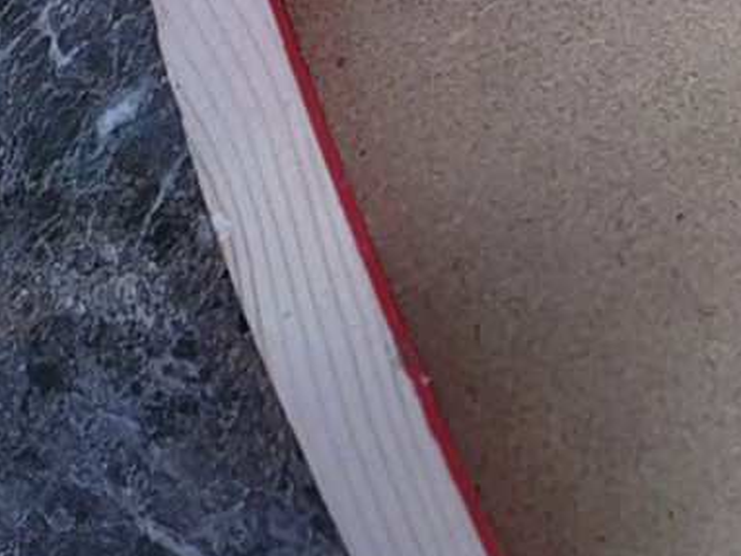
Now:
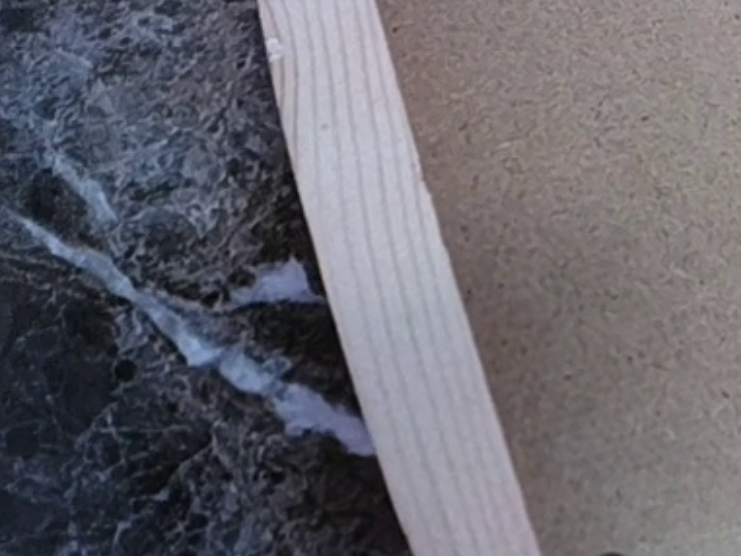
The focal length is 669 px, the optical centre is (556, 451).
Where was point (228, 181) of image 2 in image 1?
[318, 538]
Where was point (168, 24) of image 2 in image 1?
[192, 370]
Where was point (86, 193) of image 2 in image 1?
out of view
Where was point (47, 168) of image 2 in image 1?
[143, 535]
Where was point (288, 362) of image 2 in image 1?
out of view
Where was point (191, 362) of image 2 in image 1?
out of view
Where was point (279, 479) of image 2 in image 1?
out of view
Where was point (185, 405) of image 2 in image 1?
out of view
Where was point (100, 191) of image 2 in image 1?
out of view
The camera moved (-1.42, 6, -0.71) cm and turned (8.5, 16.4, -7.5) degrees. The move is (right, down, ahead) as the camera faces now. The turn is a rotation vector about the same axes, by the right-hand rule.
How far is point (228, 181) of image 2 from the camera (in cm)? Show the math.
In image 1: (318, 538)
Lens distortion: too large to triangulate
Depth by eye ~ 8.6 cm
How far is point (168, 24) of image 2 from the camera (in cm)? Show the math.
In image 1: (192, 370)
Lens distortion: too large to triangulate
Depth by eye ~ 7.9 cm
